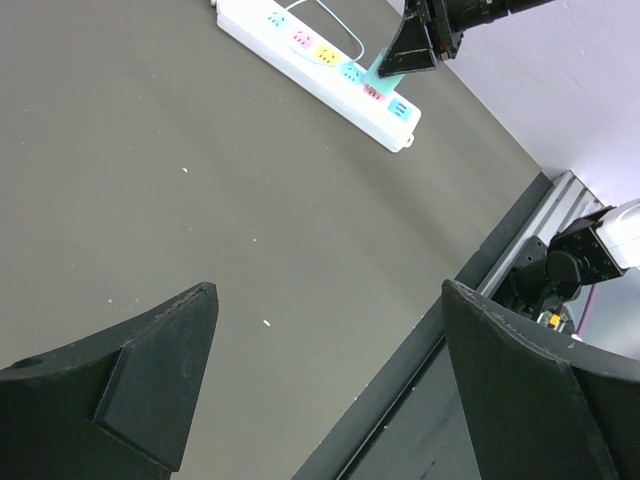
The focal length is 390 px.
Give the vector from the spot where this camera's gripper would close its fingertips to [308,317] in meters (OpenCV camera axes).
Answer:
(-0.019, 0.062, 0.265)

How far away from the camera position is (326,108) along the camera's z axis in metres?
0.542

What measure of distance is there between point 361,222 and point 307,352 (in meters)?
0.176

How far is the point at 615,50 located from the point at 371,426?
0.640 meters

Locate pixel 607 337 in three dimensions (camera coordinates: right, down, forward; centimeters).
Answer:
(43.1, 14.8, 58.9)

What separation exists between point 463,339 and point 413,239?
1.304 feet

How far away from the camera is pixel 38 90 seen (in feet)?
1.302

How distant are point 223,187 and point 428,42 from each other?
0.283 meters

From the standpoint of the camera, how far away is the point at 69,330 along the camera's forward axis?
0.327 meters

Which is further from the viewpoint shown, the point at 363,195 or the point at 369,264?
the point at 363,195

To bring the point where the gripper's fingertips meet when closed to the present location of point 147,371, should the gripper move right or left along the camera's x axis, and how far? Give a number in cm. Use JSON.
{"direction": "left", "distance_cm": 4.4}

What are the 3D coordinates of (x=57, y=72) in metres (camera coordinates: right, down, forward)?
(-0.286, -0.179, 0.412)

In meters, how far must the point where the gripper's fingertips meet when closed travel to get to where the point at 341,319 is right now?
0.287

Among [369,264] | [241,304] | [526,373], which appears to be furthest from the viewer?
[369,264]

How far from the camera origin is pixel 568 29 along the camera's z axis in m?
0.602

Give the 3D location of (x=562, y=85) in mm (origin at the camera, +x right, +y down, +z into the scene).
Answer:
(399, -261, 649)

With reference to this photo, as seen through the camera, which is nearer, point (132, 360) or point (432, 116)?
point (132, 360)

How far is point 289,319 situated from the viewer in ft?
1.329

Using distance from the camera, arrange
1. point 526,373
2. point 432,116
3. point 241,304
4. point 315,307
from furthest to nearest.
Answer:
point 432,116, point 315,307, point 241,304, point 526,373

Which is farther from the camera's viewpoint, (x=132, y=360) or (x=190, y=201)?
(x=190, y=201)

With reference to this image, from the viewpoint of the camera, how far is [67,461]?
69mm

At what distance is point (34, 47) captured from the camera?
41.3 centimetres

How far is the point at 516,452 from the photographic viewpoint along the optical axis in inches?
3.46

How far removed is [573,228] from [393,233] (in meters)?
0.207

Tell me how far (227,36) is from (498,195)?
464mm

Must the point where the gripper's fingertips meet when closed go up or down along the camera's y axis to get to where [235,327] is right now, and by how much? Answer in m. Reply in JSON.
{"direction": "down", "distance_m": 0.066}

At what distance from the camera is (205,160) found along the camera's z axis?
439mm
